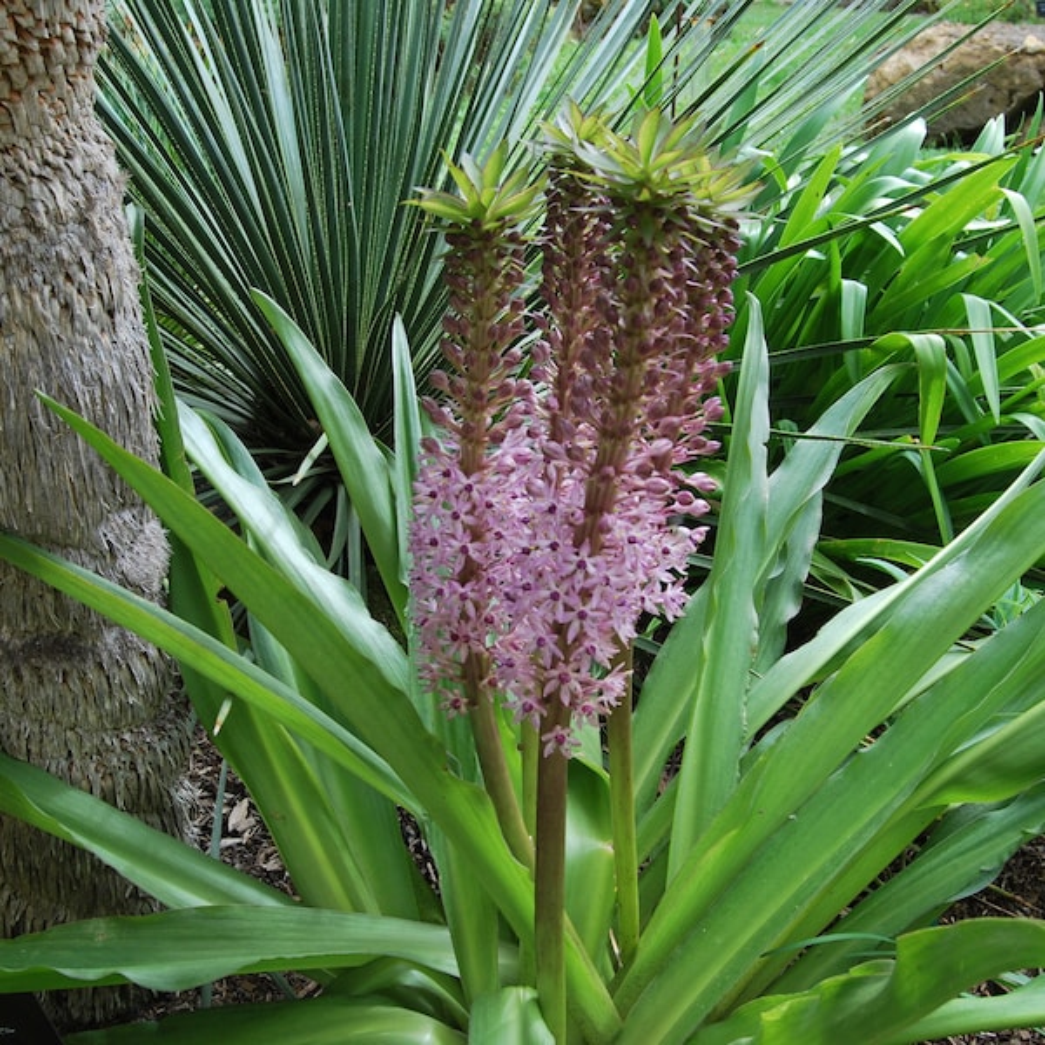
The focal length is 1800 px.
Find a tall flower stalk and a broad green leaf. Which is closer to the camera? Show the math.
Tall flower stalk: at (572, 465), depth ≈ 114.9 cm
Broad green leaf: at (727, 613), depth ≈ 153.0 cm
Comparison: 114.9 < 153.0
Answer: tall flower stalk
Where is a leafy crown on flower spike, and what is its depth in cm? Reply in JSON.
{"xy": [483, 194], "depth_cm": 112.8}
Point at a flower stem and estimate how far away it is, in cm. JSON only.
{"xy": [551, 880], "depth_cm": 127.0}
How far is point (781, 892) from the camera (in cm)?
134.9
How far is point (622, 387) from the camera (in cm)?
112.2
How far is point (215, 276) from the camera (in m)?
2.04
